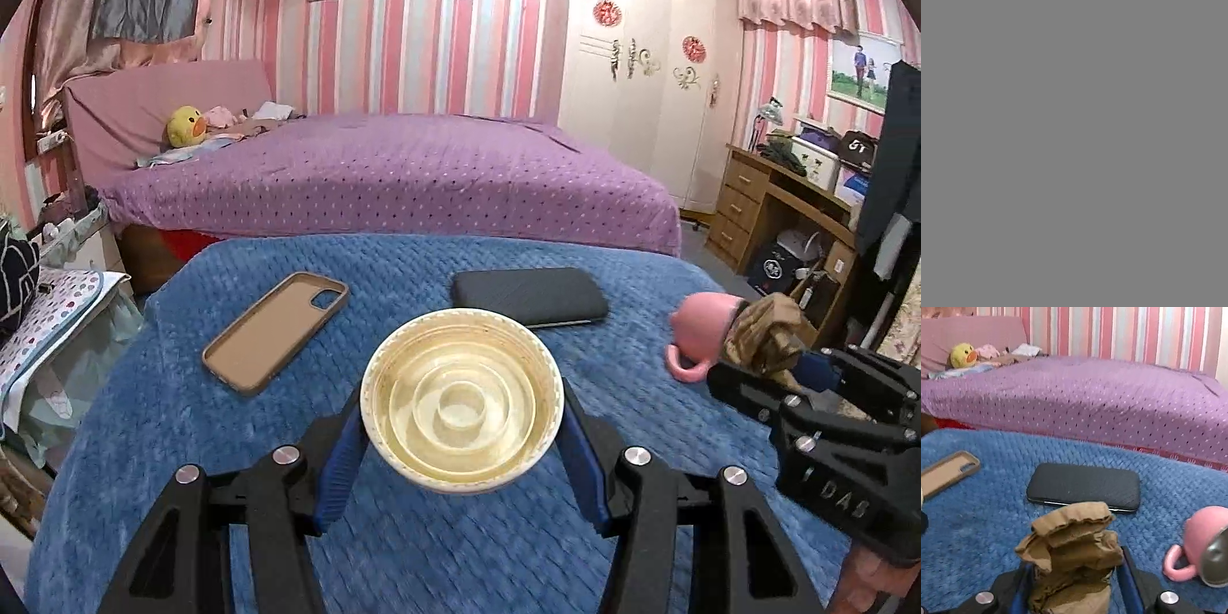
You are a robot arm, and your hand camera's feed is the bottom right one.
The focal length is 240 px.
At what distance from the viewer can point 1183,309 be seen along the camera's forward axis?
6.796 ft

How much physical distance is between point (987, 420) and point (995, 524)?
920 millimetres

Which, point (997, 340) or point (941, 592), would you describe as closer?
point (941, 592)

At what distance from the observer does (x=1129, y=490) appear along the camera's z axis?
31.4 centimetres

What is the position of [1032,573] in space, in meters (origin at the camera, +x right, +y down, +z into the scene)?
(-0.018, 0.048, 0.094)

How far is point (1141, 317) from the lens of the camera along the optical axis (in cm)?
228.4

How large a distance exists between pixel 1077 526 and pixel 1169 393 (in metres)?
1.01

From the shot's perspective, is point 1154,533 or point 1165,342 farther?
point 1165,342

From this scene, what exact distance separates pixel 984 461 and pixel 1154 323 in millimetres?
2644

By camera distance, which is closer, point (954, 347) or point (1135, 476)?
point (1135, 476)

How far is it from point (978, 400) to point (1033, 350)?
1820 mm

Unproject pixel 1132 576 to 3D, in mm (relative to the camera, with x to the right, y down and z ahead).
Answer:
(23, 44, 84)

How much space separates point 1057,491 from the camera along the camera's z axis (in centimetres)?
31.7

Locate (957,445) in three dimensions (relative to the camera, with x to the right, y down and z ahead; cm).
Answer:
(-23.3, -3.5, 44.2)

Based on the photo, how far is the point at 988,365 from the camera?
69.03 inches

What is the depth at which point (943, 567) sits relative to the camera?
21.6 centimetres

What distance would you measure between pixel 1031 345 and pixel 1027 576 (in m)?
3.06

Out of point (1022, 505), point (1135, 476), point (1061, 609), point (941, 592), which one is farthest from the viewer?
point (1135, 476)

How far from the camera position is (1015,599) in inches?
2.80

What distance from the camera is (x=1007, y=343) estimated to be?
241.2 cm

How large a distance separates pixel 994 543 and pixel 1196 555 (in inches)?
8.60

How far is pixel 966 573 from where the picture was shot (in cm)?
21.3

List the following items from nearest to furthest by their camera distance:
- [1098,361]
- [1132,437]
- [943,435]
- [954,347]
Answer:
1. [943,435]
2. [1132,437]
3. [954,347]
4. [1098,361]
